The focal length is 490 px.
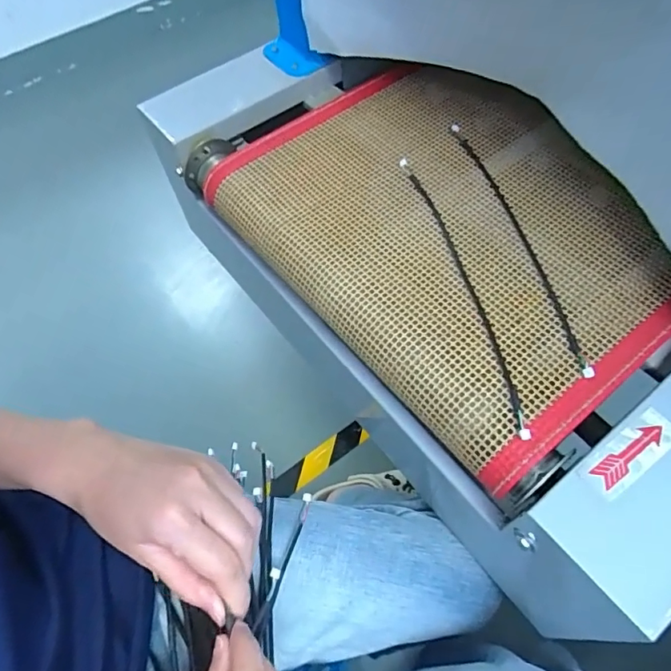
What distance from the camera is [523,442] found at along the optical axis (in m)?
0.33

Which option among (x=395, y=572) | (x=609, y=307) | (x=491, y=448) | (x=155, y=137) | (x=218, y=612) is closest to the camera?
(x=218, y=612)

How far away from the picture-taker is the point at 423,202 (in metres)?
0.45

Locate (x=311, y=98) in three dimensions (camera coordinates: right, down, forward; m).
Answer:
(-0.027, -0.272, 0.566)

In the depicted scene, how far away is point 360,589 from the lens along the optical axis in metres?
0.40

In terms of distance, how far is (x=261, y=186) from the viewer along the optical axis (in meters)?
0.48

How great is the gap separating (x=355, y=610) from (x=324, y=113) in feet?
1.56

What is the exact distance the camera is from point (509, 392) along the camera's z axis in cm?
34.8

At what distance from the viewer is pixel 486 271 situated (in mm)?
403

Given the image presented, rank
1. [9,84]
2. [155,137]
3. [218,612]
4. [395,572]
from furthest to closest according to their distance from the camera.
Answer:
[9,84], [155,137], [395,572], [218,612]

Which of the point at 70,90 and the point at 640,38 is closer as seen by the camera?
the point at 640,38

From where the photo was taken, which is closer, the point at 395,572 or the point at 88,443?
the point at 88,443

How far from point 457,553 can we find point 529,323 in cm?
22.5

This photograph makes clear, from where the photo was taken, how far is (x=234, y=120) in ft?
1.70

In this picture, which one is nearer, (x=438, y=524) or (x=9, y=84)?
(x=438, y=524)

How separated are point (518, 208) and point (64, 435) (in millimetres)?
397

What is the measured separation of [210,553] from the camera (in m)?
0.24

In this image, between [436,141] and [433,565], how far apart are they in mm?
399

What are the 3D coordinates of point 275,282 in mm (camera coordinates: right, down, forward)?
(-59, -53, 491)

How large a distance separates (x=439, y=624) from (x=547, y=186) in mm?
402

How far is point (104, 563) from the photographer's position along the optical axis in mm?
334

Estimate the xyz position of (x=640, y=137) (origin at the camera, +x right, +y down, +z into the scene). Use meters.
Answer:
(0.335, -0.217, 0.541)

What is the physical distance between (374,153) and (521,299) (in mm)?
208
